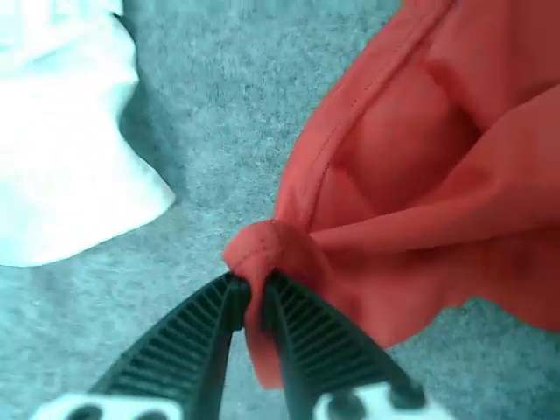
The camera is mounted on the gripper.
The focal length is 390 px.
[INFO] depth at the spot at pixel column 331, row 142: 16.6 centimetres.
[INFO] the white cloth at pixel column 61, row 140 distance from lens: 18.4 centimetres.
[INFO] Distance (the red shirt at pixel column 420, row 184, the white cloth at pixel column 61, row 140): 16.2 centimetres.
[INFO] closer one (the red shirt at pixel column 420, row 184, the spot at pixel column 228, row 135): The red shirt at pixel column 420, row 184.
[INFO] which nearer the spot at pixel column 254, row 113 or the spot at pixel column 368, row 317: The spot at pixel column 368, row 317.
